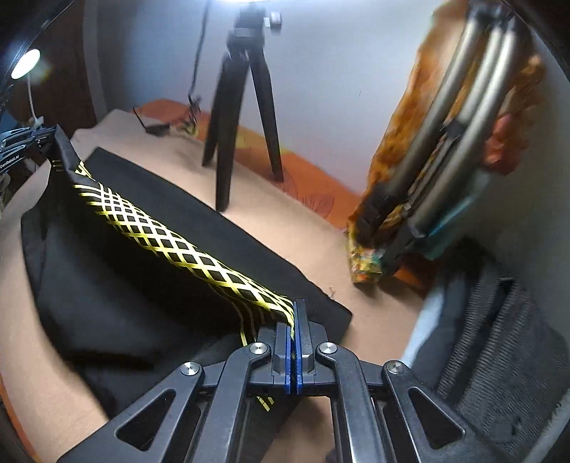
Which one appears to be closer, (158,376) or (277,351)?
(277,351)

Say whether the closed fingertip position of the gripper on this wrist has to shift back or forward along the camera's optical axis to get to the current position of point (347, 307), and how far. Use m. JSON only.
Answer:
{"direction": "forward", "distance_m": 0.055}

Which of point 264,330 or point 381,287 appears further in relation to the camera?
point 381,287

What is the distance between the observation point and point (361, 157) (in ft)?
0.771

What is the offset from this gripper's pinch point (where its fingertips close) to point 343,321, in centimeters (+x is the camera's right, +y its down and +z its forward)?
(4.5, 2.6, 3.5)

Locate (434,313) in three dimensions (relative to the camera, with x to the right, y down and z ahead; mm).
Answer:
(142, 67, 169)

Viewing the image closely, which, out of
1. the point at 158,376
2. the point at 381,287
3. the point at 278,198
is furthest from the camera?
the point at 278,198

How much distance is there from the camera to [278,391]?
0.210 ft

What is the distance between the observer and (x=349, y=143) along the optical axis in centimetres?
23.3

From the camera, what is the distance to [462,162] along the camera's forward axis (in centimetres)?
10.9

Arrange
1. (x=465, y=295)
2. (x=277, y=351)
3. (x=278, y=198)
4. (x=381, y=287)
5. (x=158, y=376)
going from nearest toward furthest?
1. (x=277, y=351)
2. (x=158, y=376)
3. (x=465, y=295)
4. (x=381, y=287)
5. (x=278, y=198)

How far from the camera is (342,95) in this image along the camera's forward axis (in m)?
0.197

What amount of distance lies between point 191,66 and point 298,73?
0.868ft

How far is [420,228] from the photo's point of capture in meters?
0.149

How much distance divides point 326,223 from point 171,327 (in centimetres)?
17.8

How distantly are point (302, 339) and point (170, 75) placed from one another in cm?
56.8

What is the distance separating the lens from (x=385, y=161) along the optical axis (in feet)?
0.597

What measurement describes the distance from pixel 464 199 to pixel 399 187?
0.061 meters

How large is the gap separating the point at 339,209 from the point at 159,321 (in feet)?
0.702

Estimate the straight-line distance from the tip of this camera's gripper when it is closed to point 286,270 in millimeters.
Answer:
50

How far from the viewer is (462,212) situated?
0.472 feet

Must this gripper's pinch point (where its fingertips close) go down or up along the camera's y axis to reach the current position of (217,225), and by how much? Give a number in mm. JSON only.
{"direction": "up", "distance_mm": 52}

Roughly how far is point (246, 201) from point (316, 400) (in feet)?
0.655

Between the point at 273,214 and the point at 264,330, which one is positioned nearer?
the point at 264,330

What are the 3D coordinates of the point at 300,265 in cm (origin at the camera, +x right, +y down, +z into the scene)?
(1.3, 2.0, 19.9)

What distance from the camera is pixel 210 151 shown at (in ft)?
0.799

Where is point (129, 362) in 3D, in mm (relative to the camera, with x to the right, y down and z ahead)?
(-113, 85, 111)
